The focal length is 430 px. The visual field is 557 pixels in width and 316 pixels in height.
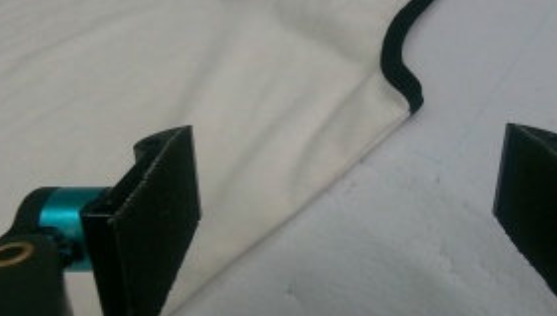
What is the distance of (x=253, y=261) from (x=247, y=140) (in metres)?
0.051

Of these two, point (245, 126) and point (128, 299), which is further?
point (245, 126)

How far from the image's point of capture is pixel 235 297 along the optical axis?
0.403 ft

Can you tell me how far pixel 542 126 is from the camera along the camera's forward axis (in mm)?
159

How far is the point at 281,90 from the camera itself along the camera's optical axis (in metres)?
0.184

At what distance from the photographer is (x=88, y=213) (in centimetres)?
6.6

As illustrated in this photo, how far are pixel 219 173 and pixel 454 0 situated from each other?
16.3cm

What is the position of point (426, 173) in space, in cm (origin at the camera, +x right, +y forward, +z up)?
(5.1, 14.7, -0.6)

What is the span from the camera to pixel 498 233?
0.129 m

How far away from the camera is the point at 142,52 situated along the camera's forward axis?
0.696 feet

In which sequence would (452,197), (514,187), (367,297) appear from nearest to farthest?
(514,187) → (367,297) → (452,197)

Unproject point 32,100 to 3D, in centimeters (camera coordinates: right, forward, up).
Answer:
(-10.7, 19.4, 2.5)

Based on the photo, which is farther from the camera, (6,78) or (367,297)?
(6,78)

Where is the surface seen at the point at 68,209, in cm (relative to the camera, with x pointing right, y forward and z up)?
(-3.5, 7.5, -0.9)

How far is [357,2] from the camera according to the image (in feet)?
0.756

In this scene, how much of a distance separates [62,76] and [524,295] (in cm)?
20.4

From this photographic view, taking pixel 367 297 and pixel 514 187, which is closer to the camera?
pixel 514 187

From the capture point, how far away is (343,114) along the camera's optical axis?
0.171 meters

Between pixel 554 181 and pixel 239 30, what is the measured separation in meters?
0.174

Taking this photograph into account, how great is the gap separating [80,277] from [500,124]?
0.497 feet

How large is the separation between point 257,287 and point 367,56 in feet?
0.394

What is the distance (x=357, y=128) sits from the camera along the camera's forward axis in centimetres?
16.5

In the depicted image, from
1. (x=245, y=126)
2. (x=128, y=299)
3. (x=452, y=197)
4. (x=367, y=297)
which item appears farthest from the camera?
(x=245, y=126)
